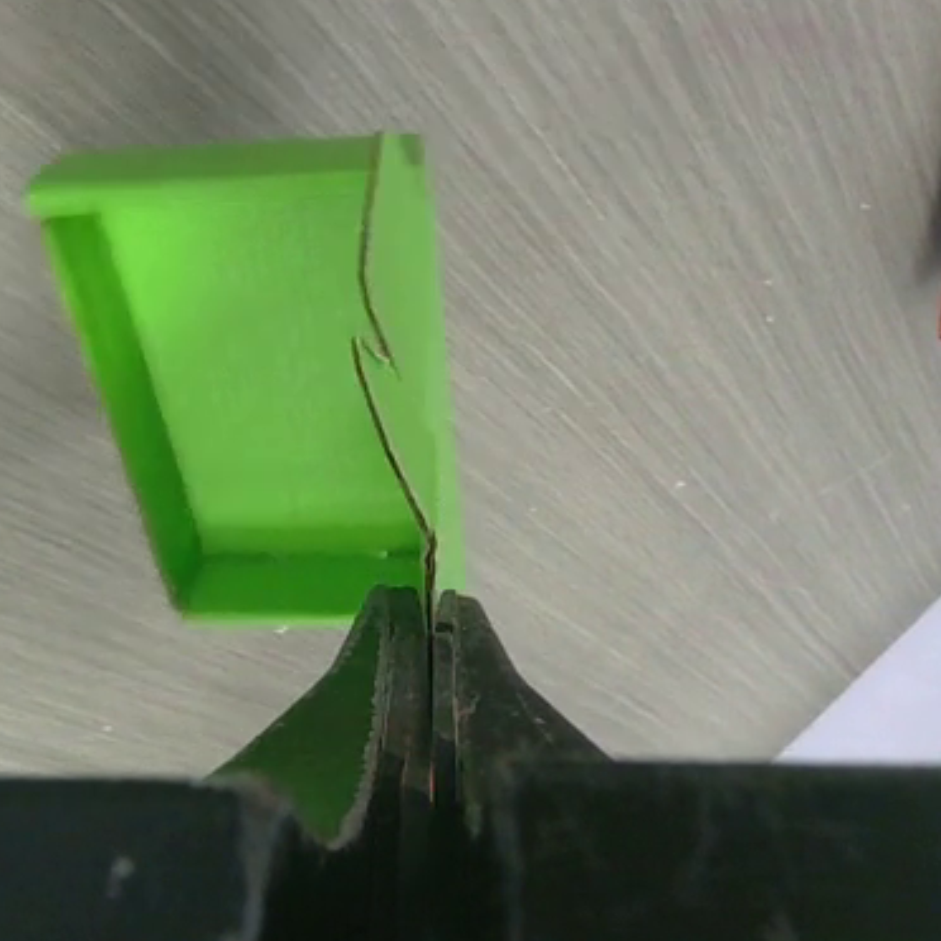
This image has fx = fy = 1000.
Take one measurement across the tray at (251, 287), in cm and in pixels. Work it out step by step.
Real size ≈ 12.0 cm
Edge pixels: (224, 145), (269, 621)
Size in the image = √((269 − 224)² + (621 − 145)²) = 478 px
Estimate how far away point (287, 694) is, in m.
0.434
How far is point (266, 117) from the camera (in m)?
0.286
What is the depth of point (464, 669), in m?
0.108
